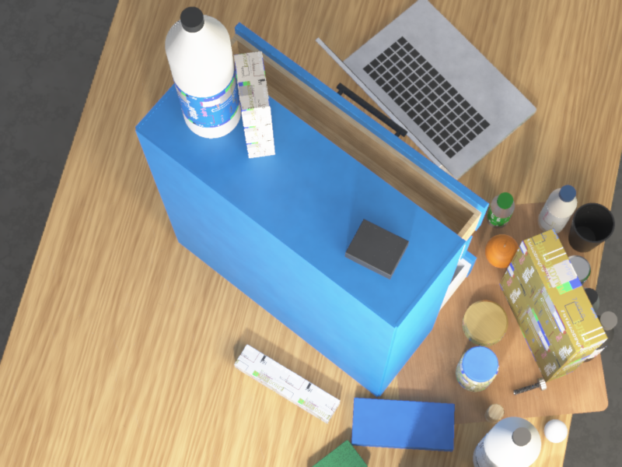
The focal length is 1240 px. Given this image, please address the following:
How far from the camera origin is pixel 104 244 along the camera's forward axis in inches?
96.25

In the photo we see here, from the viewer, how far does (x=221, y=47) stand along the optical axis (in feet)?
5.397

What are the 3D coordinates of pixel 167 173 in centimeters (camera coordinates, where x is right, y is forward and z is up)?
(-22.9, 197.6, 9.6)

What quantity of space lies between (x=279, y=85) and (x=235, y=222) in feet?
0.783

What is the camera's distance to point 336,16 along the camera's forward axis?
258.7 cm

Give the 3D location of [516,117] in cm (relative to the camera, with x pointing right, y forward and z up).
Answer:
(41.7, 250.4, 23.6)

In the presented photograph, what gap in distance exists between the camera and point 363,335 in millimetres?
1969

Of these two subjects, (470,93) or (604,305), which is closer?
(470,93)

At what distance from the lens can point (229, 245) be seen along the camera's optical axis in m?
2.115

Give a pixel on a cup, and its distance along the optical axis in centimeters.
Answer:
[590,226], 243.3 centimeters

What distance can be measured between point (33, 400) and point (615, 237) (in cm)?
167.5

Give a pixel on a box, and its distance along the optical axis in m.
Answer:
(287, 384), 2.322 m

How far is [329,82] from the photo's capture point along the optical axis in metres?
2.543

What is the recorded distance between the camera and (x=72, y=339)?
2.388 metres

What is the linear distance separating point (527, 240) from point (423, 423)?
416 mm

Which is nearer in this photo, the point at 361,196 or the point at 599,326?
the point at 361,196

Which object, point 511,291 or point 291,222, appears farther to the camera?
point 511,291

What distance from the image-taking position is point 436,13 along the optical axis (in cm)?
257.4

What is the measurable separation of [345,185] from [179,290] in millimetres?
671
